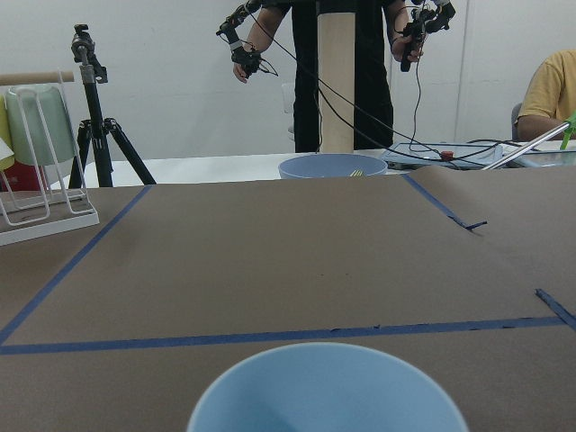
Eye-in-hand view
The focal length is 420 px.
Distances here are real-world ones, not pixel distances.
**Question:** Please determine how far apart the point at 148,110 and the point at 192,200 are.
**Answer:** Looks like 2.007 m.

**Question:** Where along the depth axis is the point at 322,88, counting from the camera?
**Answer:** 1.175 m or so.

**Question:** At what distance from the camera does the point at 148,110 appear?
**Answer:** It's 2.381 m away.

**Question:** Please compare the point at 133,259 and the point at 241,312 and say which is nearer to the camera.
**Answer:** The point at 241,312 is closer to the camera.

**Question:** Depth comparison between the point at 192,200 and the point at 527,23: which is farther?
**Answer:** The point at 527,23, by depth.

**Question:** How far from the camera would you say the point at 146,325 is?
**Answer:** Its depth is about 0.307 m.

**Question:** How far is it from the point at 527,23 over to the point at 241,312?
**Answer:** Looks like 2.711 m.

